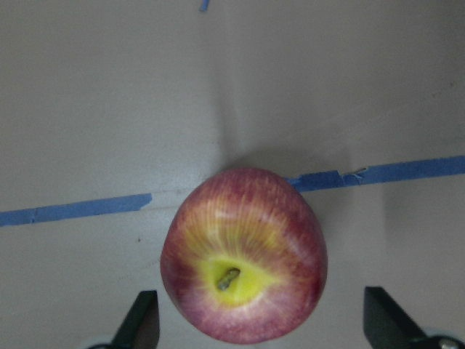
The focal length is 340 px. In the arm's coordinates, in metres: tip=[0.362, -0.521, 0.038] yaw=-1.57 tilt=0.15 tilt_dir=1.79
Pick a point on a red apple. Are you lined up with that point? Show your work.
Red apple: at (244, 259)
Going straight down, the gripper lands at: (258, 296)
Error right in the image ≈ -0.003 m
Error up in the image ≈ 0.029 m
Image right, in the arm's axes = (cos(yaw), sin(yaw)) = (cos(-1.57), sin(-1.57)) = (0.001, -1.000)
Image up, in the arm's axes = (-sin(yaw), cos(yaw)) = (1.000, 0.001)
Move = error right × image right + error up × image up = -0.003 × (0.001, -1.000) + 0.029 × (1.000, 0.001) = (0.029, 0.003) m
Target = tip + move = (0.362, -0.521) + (0.029, 0.003) = (0.391, -0.518) m
Distance to move = √(0.029² + 0.003²) = 0.029 m
Lined up (within 0.02 m)? 0.029 ≥ 0.02, so no
